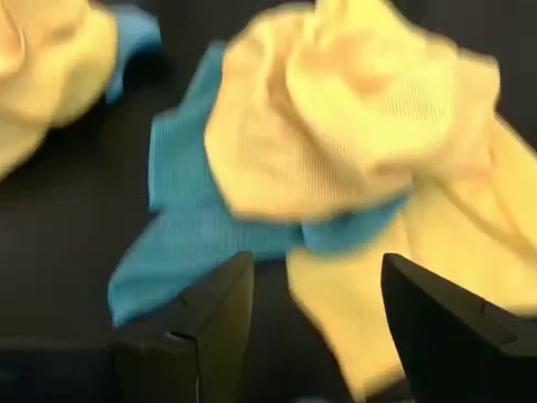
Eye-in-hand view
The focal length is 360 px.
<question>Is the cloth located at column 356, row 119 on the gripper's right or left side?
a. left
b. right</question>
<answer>b.</answer>
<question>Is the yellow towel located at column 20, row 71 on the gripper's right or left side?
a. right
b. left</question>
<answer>b.</answer>
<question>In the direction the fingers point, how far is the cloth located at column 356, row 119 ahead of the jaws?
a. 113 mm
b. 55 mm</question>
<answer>a.</answer>
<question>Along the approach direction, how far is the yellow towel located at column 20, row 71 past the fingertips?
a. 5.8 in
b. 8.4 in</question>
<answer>a.</answer>
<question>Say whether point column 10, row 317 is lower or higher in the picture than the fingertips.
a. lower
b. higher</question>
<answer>a.</answer>
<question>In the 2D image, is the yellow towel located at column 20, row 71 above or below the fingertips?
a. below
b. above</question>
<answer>b.</answer>
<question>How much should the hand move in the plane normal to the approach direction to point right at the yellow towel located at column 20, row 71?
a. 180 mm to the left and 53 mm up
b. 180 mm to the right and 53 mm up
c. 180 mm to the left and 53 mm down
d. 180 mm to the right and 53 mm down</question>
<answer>a.</answer>
